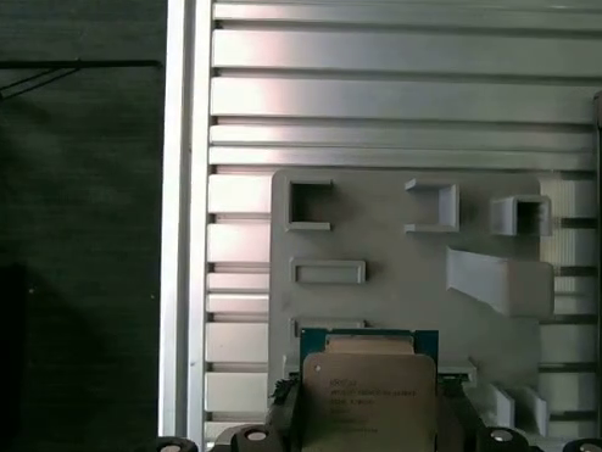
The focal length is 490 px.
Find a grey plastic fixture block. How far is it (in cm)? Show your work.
Pixel: (518, 215)
Endpoints: (490, 215), (551, 215)
Size in the image = 551 − 490 = 61 px
Physical size ≈ 4.6 cm
Depth = focal length × physical size / size in the image = 490 × 4.6 / 61 = 37.0 cm
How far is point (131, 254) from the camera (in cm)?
121.0
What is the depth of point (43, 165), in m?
1.22
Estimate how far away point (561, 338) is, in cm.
39.6
